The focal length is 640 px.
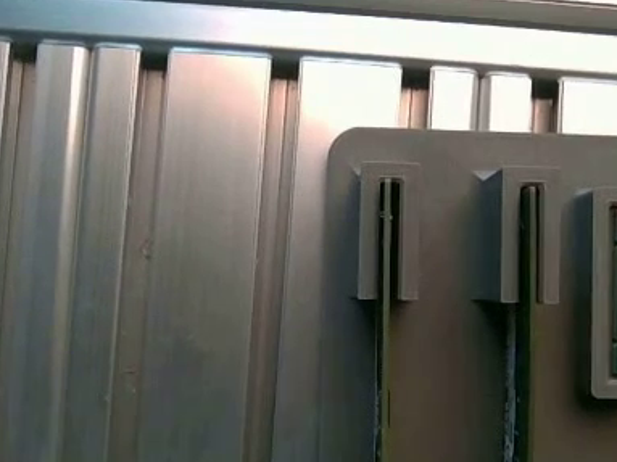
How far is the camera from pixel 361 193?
164 mm

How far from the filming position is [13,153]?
0.652 ft

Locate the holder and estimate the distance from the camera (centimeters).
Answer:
(451,411), 17.7 centimeters

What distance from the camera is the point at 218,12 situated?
7.86 inches

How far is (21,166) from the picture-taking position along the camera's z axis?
0.198 metres

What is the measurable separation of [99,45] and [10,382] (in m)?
0.105

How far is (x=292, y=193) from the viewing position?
0.629 ft

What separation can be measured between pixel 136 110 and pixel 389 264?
0.094 m

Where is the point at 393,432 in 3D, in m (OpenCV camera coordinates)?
(0.024, 0.057, 0.177)

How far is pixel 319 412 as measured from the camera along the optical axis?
183 millimetres

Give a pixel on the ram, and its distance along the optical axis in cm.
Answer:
(385,346), 15.0 cm

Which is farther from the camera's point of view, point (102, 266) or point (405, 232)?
point (102, 266)

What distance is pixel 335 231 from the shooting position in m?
0.186

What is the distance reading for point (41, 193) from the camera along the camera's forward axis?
197 mm

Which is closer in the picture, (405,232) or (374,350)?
(405,232)

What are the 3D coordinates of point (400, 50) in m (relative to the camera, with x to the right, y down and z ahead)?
(0.028, -0.055, 0.196)

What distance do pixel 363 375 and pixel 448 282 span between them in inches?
1.44

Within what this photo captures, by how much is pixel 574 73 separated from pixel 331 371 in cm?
11.8
